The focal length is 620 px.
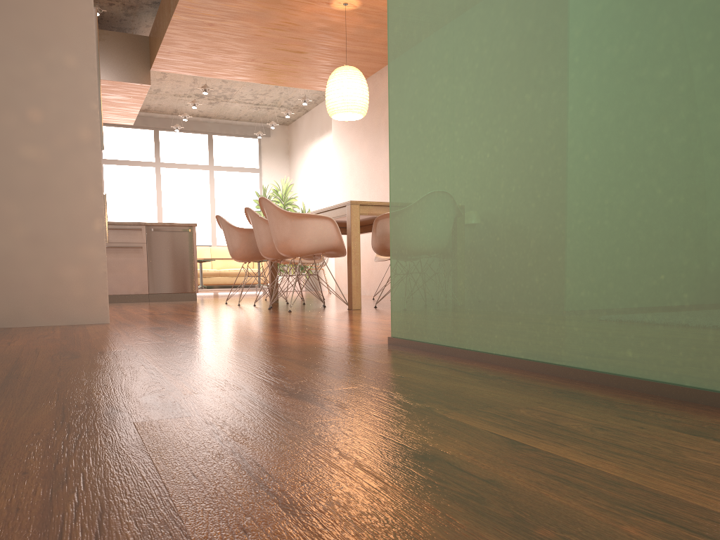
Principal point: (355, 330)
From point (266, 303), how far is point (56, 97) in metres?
3.04

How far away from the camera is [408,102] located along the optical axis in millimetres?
2074

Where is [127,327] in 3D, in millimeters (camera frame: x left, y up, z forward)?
(1213, 16, 3302)

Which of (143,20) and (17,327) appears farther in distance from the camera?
(143,20)

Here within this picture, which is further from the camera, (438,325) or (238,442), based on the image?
(438,325)

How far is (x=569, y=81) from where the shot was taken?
4.67ft

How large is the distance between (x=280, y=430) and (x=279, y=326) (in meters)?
2.20

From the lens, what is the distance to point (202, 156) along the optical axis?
1217 cm

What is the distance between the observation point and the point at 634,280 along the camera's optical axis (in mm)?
1289

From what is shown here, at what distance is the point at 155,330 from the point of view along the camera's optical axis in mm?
3086

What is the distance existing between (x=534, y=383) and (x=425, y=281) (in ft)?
2.34

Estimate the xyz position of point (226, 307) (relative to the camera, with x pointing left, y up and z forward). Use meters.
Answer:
(1.13, 0.20, 5.41)

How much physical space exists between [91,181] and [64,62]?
65cm

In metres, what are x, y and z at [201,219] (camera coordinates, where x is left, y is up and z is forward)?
(3.04, 2.18, 12.25)

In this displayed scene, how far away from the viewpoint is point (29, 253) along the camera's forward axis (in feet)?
11.2

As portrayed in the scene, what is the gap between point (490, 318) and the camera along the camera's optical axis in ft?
5.68

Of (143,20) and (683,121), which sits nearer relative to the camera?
(683,121)

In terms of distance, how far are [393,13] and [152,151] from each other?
35.1 ft

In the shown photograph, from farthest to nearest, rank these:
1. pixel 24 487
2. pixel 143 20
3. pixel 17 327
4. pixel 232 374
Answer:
pixel 143 20 → pixel 17 327 → pixel 232 374 → pixel 24 487

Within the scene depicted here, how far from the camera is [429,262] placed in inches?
78.9

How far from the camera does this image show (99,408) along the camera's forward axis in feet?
3.95

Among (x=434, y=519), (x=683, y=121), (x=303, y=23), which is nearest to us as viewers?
(x=434, y=519)

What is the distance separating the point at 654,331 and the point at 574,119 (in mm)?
520
